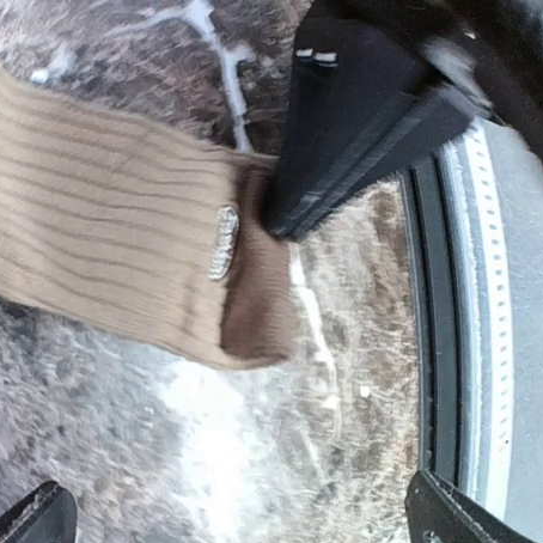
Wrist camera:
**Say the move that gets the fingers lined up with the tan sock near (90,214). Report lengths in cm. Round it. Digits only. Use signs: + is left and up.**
[5, 6]

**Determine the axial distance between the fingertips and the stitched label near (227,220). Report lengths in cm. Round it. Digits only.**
8

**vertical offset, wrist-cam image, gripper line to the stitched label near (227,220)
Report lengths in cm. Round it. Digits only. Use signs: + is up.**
5

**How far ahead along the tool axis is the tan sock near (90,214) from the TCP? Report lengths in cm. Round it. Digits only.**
6

